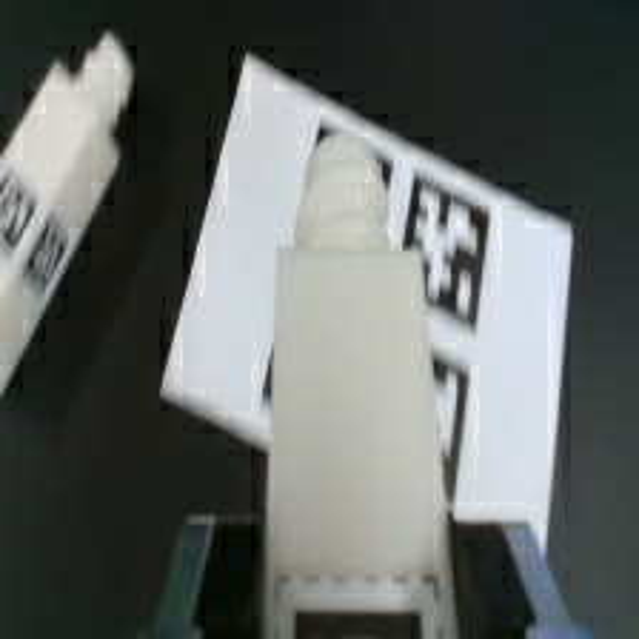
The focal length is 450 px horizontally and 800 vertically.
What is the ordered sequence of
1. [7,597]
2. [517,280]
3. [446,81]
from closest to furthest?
[7,597] < [517,280] < [446,81]

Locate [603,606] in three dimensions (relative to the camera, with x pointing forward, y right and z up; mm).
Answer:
(233, 144, -85)

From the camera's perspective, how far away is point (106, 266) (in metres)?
0.252

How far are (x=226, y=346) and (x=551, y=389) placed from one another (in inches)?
7.19

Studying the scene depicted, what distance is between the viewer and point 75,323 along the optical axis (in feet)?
0.802

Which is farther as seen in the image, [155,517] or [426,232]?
[426,232]

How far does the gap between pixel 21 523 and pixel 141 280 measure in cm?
8.8

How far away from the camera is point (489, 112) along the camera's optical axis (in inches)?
11.47

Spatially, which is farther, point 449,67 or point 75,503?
point 449,67

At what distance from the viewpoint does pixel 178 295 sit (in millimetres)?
252

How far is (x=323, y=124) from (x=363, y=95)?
0.094ft

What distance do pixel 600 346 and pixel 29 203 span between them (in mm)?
312

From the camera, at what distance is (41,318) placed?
242mm

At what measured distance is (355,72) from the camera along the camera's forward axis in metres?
0.290

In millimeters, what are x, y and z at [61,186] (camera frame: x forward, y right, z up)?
(229, -133, 36)

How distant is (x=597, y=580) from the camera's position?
0.771 feet

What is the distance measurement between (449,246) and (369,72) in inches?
3.25

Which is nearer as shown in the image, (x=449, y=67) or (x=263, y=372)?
(x=263, y=372)

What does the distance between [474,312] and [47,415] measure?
23.4cm

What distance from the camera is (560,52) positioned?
1.007ft

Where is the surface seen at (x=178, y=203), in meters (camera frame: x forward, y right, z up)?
(0.263, -0.085, 0.036)

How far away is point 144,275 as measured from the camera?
253mm

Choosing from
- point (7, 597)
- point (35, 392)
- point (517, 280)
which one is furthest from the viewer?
point (517, 280)
